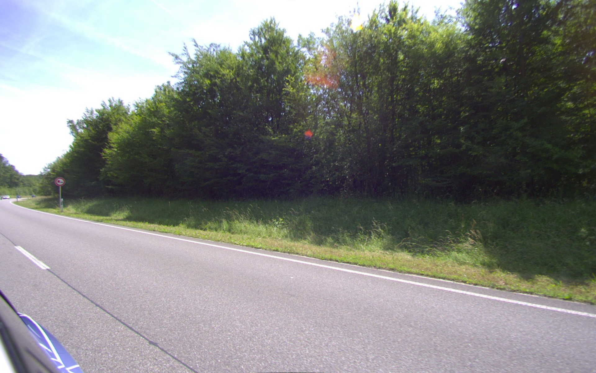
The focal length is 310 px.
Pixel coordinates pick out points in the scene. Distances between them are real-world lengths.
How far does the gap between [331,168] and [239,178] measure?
606 centimetres

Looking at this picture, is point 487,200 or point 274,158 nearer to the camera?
point 487,200

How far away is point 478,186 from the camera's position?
36.9 feet

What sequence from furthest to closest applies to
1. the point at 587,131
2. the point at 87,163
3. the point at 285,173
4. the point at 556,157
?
the point at 87,163
the point at 285,173
the point at 587,131
the point at 556,157

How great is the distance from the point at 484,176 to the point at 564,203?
84.8 inches

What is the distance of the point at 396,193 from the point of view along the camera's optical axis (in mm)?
13546

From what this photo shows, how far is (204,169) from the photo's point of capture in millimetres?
20290

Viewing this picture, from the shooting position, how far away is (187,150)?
21717mm

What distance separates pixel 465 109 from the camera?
11.1 m

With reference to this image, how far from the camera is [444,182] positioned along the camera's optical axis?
1206 cm

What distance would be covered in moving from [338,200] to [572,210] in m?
7.24

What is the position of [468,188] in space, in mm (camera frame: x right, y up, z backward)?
(6969, -106, -12345)

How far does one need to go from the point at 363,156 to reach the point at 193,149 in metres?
13.2

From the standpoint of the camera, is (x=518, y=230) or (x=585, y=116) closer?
(x=518, y=230)

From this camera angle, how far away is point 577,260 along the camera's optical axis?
5789 millimetres

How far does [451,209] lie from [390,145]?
524cm

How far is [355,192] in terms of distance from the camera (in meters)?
14.9

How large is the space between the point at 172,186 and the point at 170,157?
3103mm

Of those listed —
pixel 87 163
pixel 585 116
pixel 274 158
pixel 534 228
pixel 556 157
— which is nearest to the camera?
pixel 534 228

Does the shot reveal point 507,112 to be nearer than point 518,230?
No

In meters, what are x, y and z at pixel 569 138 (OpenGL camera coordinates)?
(8.56, 1.42, -9.59)

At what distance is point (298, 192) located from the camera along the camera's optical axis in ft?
52.9

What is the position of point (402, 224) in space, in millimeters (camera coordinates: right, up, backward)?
(3483, -1211, -9928)
